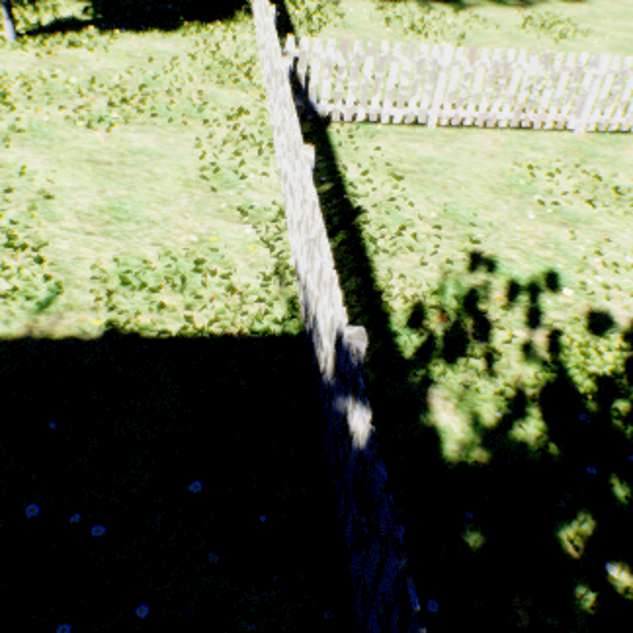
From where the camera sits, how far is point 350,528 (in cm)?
388

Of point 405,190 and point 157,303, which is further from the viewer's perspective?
point 405,190

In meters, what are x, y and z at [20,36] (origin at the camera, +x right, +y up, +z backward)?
(-5.42, 5.16, -10.75)

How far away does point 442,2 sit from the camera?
15.9 metres

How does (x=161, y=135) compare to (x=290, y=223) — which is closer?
(x=290, y=223)

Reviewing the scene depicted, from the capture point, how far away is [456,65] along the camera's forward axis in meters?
8.85

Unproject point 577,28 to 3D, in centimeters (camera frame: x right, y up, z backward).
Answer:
(659, 733, -1499)

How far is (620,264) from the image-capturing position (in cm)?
717

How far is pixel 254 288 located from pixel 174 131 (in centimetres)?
367

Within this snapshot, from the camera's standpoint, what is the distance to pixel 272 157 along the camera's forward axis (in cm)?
829

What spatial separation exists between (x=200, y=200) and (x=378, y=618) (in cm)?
519

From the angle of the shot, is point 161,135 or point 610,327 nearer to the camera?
point 610,327

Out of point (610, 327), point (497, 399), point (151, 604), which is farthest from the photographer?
point (610, 327)

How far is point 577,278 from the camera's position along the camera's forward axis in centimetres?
688

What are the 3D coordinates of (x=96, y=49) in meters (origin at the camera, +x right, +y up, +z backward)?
(-3.99, 4.88, -10.72)

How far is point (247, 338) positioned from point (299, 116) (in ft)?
15.5

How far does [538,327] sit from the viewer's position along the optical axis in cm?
619

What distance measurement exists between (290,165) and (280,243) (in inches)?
33.8

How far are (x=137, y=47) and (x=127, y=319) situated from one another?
7.59 metres

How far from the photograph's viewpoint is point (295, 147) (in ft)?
20.1

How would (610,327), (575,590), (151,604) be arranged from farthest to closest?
1. (610,327)
2. (575,590)
3. (151,604)

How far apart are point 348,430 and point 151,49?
31.6 ft

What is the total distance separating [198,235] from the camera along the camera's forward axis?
6.75 meters
